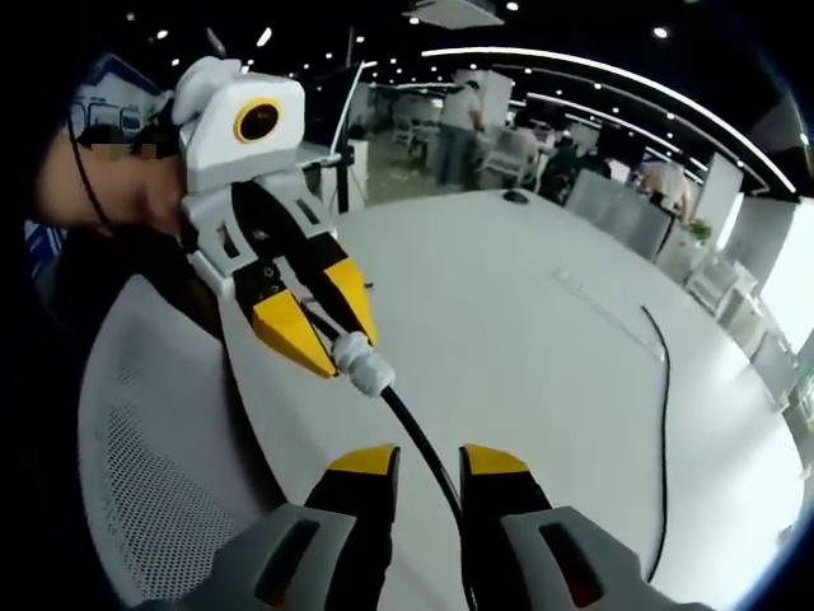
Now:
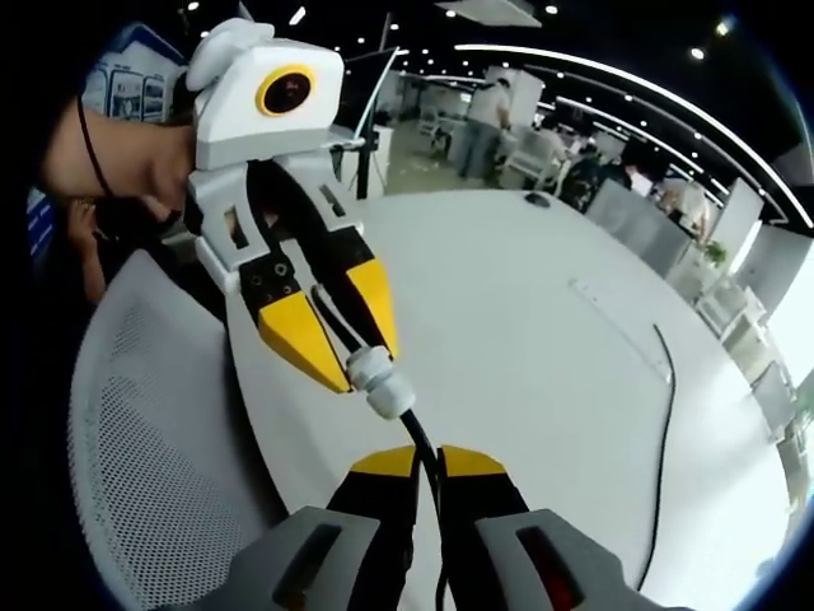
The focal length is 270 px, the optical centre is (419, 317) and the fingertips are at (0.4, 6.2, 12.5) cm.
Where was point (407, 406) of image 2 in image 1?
[387, 382]
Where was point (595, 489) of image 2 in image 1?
[600, 470]
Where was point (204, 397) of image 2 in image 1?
[206, 409]
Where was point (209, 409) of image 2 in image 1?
[212, 420]
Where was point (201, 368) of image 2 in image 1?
[201, 382]
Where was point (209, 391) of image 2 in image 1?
[209, 402]
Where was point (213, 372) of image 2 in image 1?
[212, 385]
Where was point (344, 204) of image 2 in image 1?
[318, 213]
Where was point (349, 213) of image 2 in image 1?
[323, 221]
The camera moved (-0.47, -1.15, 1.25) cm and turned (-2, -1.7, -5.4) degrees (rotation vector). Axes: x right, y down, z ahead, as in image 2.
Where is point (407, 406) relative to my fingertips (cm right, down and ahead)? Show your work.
Same point in image 1: (387, 382)
Lens distortion: small
Without the rotation = (387, 382) rotated by (2, 1.7, 5.4) degrees = (390, 369)
Shift in y = 369 − 406 = -37 px
Pixels from centre = 369 − 317 = 52 px
Depth = (focal length × move down − pixels from centre × move ahead) / shift = (270 × (-1.15) − 52 × 1.25) / (-37) = (-310.5 − 65) / (-37) = -375.5 / (-37) = 10.1 cm
Right of the camera ≈ -0.4 cm
Down from the camera ≈ 3.5 cm
Offset = (right, down, depth) − fingertips = (-0.4, 3.5, 10.1) − (0.4, 6.2, 12.5) = (-0.8, -2.7, -2.4) cm
Between the fingers? no
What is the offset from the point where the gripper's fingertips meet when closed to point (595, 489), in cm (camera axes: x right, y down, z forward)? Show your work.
Same point in image 1: (600, 470)
Lens distortion: too large to triangulate
Depth ≈ 21.0 cm
Right of the camera ≈ 20.1 cm
Down from the camera ≈ 19.6 cm
Offset = (right, down, depth) − fingertips = (20.1, 19.6, 21.0) − (0.4, 6.2, 12.5) = (19.7, 13.4, 8.5) cm
Between the fingers? no
